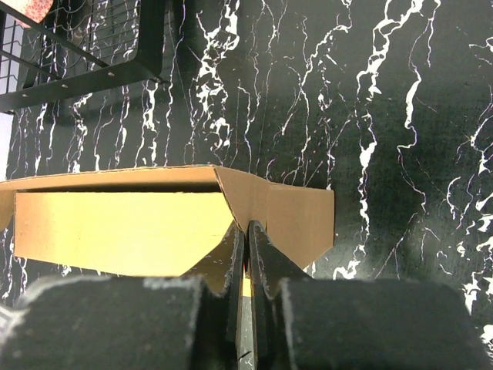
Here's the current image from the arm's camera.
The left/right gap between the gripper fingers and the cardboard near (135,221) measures 7.6 centimeters left.
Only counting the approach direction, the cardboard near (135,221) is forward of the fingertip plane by 3.4 centimeters.
